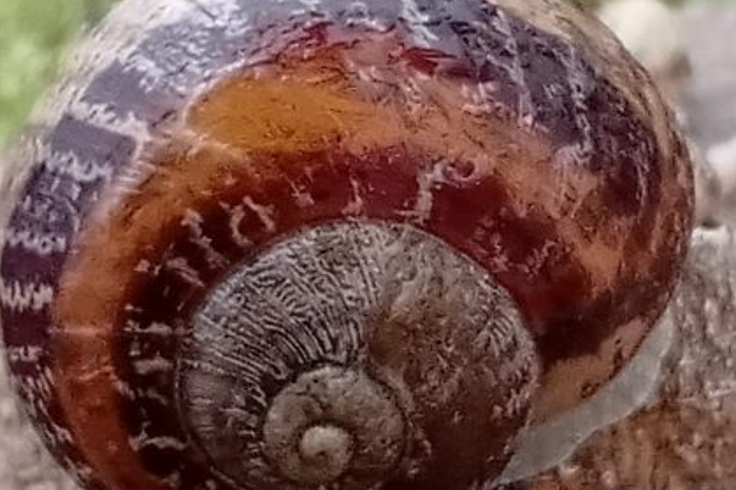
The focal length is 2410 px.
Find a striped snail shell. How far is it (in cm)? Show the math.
Position in the image: (332, 239)
Edge pixels: (27, 408), (638, 71)
Apparent span = √((638 - 27)² + (408 - 71)²) = 698 px
Physical span ≈ 3.0 cm
Distance from the camera = focal length · physical span / apparent span = 2410 · 3.0 / 698 = 10.4 cm
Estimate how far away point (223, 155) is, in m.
0.101
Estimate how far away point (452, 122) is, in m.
0.103
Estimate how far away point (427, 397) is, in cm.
10.4
